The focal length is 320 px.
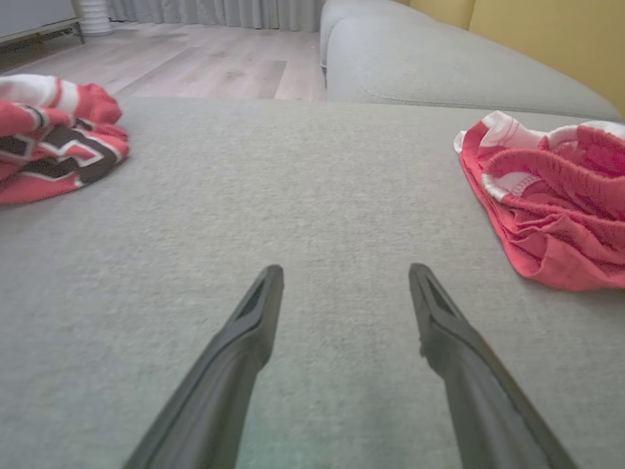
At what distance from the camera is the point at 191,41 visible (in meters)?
2.584

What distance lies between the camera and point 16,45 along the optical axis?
217.1 cm

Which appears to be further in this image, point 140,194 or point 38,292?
point 140,194

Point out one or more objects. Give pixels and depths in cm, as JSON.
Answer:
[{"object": "yellow wall", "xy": [612, 46], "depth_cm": 64.6}]

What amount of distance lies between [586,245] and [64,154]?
302 mm

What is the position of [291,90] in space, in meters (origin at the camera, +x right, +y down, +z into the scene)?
(-0.104, -0.733, 1.678)

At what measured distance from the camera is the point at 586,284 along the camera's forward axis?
0.141 metres

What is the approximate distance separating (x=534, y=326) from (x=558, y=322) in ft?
0.044

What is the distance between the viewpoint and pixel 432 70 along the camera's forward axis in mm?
607

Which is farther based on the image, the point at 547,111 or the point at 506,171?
the point at 547,111

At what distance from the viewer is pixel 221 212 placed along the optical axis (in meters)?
0.197

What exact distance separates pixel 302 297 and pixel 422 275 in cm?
7.0

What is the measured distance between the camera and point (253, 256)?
0.170m

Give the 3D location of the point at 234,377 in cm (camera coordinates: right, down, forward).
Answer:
(-1.7, 3.1, 6.9)

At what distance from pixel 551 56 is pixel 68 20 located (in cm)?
285.3

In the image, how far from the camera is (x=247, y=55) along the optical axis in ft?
7.480

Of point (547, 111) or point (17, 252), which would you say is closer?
point (17, 252)

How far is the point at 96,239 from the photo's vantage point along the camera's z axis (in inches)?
7.17
